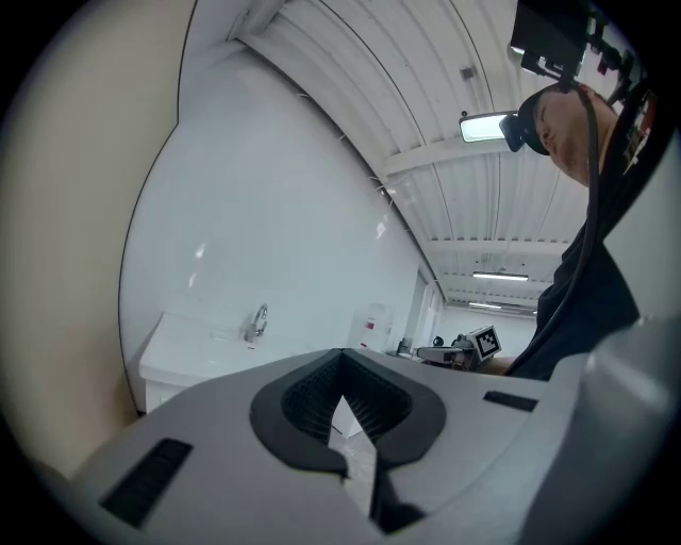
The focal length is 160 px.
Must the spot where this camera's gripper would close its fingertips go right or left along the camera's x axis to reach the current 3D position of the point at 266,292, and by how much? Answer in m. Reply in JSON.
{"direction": "left", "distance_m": 0.503}

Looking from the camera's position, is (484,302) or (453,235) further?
(484,302)

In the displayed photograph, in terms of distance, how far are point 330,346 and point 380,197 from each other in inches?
75.32

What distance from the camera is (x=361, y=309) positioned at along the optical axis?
180.4 cm

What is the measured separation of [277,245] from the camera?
105.7 cm

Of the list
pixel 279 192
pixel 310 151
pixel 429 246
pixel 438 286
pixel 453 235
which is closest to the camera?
pixel 279 192

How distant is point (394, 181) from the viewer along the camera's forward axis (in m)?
1.78

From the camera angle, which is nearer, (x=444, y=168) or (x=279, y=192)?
(x=279, y=192)

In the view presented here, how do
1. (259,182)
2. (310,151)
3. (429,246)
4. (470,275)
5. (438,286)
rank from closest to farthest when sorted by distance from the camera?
(259,182), (310,151), (429,246), (470,275), (438,286)

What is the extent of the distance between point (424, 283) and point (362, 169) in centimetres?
343.7

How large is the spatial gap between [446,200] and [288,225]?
6.946 ft

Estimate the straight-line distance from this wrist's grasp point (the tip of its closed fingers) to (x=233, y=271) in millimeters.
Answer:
992

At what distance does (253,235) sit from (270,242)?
123 millimetres

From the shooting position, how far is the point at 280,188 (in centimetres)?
102.9

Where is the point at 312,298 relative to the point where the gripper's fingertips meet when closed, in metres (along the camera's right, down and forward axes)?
(-0.236, 0.160, 1.189)

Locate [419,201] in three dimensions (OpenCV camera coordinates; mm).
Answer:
(1185, -1059, 2112)

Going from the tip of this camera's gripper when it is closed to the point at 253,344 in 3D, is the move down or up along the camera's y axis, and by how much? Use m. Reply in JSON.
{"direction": "down", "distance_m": 0.430}

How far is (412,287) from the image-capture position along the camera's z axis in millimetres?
2978

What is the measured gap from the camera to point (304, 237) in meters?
1.22

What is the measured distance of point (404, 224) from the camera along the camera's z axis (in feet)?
8.49

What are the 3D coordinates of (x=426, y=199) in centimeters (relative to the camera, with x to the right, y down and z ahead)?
(123.9, -105.6, 201.6)

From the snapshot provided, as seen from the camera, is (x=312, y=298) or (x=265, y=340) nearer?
(x=265, y=340)

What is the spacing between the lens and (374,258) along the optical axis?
1931 millimetres

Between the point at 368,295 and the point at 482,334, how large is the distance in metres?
1.61

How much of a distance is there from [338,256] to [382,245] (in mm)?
834

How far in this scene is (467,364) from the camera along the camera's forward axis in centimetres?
28.7

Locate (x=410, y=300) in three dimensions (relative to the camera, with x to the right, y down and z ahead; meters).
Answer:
(1.368, 0.544, 2.937)
